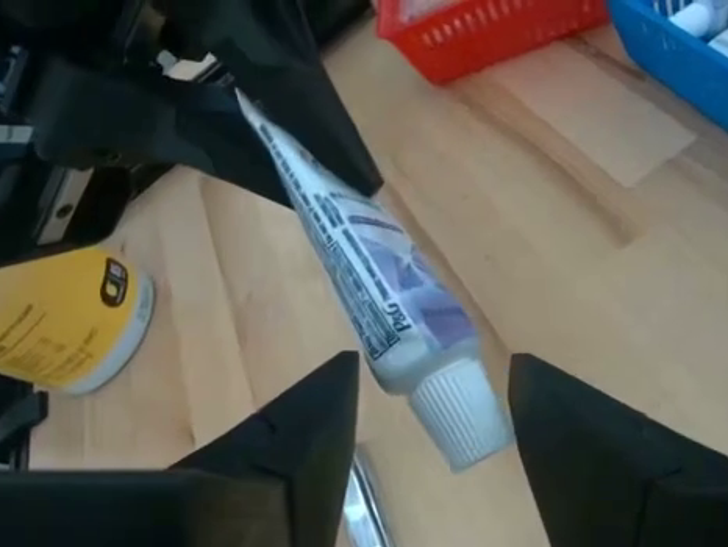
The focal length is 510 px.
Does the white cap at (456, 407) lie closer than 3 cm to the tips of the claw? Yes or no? yes
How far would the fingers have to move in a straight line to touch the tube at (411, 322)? 16 mm in a straight line.
